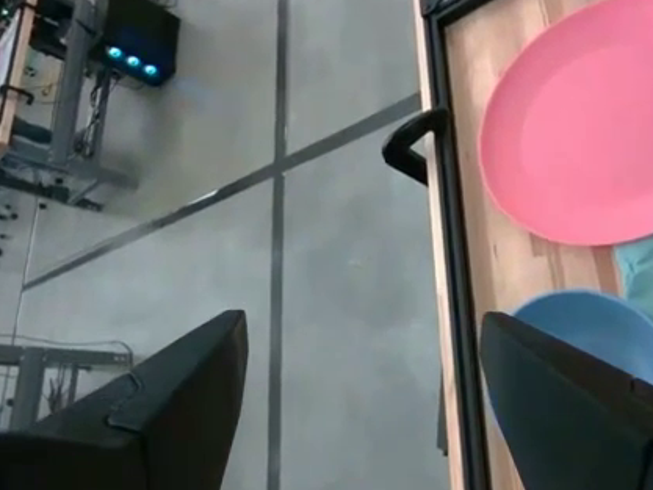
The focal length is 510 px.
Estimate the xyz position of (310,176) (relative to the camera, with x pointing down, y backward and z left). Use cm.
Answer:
(-29.1, -215.5, 6.6)

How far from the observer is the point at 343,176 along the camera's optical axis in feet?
6.60

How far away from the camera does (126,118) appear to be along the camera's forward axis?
149.12 inches

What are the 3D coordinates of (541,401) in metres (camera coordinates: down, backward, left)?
(0.026, -0.082, -0.035)

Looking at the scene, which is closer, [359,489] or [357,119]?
[359,489]

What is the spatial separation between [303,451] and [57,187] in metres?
2.67

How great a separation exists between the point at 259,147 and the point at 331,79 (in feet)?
1.66

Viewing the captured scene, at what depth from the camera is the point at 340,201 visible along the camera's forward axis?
6.545ft

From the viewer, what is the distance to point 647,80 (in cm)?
47.7

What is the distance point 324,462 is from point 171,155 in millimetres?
2132

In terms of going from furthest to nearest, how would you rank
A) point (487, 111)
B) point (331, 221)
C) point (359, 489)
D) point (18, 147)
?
point (18, 147) > point (331, 221) > point (359, 489) > point (487, 111)

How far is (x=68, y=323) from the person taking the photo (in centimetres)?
368.3

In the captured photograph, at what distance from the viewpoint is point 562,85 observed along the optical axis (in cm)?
53.7

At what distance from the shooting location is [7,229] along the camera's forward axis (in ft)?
17.21

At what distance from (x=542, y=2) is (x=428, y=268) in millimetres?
1122

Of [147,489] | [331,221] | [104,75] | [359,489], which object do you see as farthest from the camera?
[104,75]

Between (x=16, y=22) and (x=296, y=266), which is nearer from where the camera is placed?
(x=296, y=266)

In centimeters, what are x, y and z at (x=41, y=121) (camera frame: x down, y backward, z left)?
(-77.5, -316.1, 178.5)

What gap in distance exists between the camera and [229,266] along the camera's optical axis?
2.44 metres

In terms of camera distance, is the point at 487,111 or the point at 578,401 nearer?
the point at 578,401

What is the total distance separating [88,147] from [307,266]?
7.036ft

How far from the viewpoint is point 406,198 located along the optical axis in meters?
1.76

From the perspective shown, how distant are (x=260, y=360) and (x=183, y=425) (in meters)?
2.13
